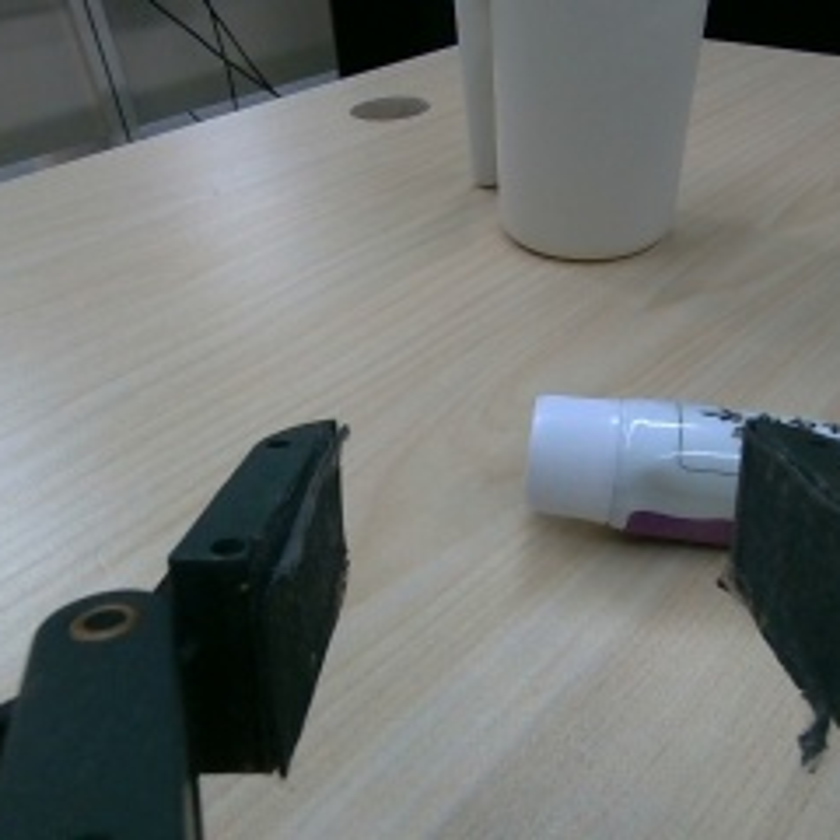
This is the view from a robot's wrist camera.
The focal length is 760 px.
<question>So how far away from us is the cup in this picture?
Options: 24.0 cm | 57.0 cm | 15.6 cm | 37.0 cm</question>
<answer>24.0 cm</answer>
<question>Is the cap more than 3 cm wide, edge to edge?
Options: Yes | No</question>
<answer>No</answer>
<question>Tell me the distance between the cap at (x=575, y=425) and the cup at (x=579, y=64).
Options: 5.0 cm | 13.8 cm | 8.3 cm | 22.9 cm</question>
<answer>13.8 cm</answer>
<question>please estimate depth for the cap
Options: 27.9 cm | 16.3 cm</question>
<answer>16.3 cm</answer>
